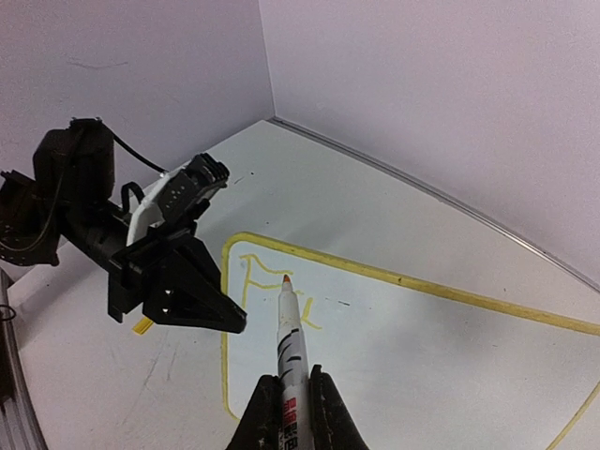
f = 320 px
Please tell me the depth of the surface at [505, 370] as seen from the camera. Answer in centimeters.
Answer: 16.7 cm.
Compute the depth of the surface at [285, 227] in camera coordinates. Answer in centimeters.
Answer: 51.8 cm.
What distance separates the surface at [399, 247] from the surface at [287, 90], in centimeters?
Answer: 49.0 cm.
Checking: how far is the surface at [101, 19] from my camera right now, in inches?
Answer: 16.6 in.
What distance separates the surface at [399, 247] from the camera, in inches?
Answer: 18.3 in.
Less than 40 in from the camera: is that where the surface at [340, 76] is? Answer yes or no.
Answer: Yes.
